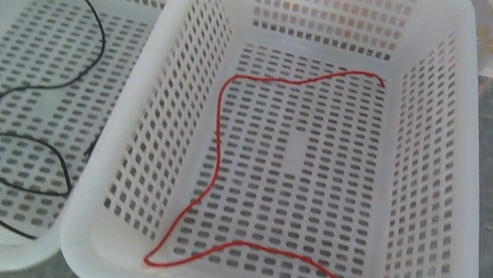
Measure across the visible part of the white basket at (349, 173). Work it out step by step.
Real size ≈ 27.4 cm
Edges: (91, 159), (477, 159)
Apparent size = 477 - 91 = 386 px
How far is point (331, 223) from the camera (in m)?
0.348
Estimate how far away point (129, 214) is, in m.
0.268
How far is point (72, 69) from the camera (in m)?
0.386
